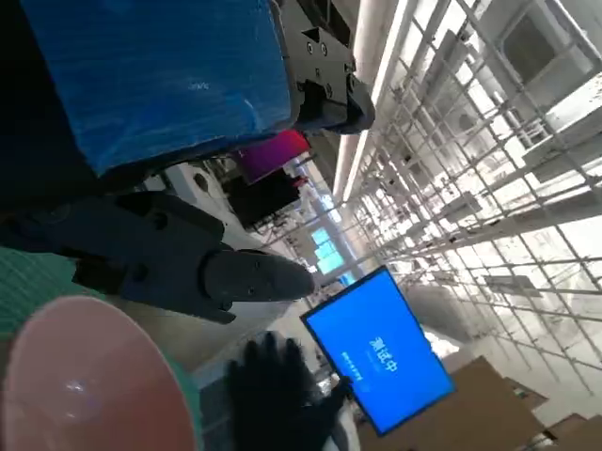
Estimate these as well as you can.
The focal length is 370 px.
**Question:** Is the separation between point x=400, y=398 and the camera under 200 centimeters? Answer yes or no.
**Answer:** Yes

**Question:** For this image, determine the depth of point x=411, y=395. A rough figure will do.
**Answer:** 121 centimeters

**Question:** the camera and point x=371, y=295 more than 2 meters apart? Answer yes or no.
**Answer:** No

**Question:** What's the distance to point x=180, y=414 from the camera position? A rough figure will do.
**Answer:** 34 centimeters

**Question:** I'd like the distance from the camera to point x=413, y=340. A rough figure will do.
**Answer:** 120 centimeters

